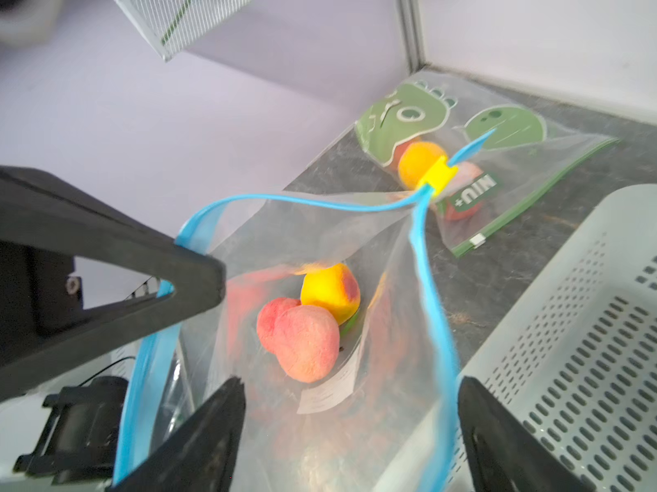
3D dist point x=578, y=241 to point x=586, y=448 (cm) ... 16.7
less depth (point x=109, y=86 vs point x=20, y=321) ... point x=20, y=321
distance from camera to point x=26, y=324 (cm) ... 8.4
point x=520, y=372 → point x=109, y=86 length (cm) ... 62.5
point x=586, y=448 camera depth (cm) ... 22.4
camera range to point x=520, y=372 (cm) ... 23.9
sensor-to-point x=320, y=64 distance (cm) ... 55.1
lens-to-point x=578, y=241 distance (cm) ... 21.3
